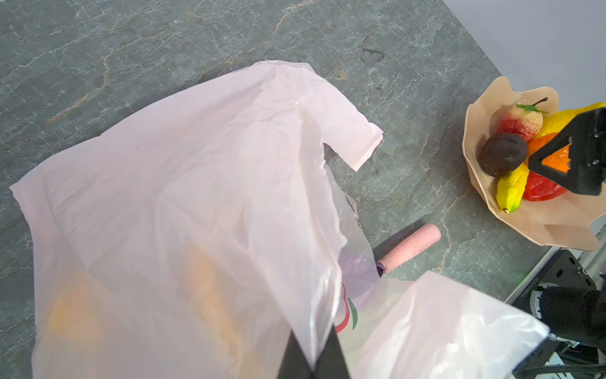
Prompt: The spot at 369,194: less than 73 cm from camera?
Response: yep

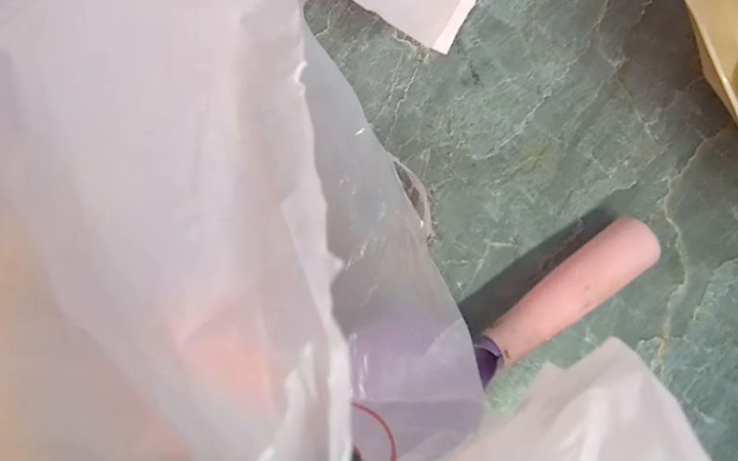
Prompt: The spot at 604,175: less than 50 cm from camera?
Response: yep

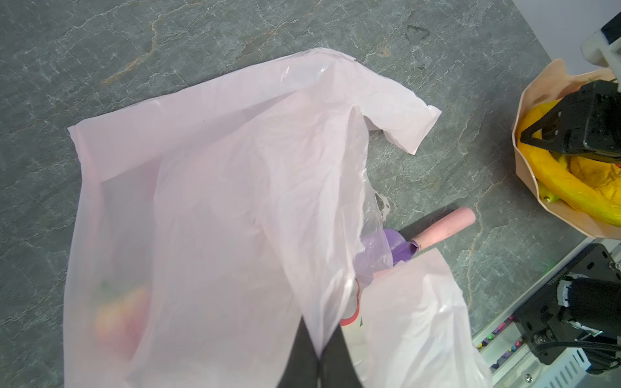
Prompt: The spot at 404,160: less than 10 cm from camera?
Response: nope

